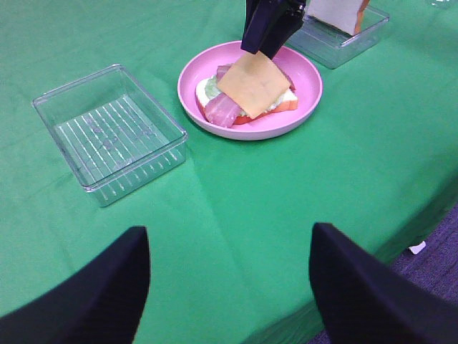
How far is the plate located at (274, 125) displaced sideways from the gripper fingers in inches?

2.8 inches to the right.

Is the gripper going to be short of the plate even after moving 9 inches in the direction it points? (yes/no)

Yes.

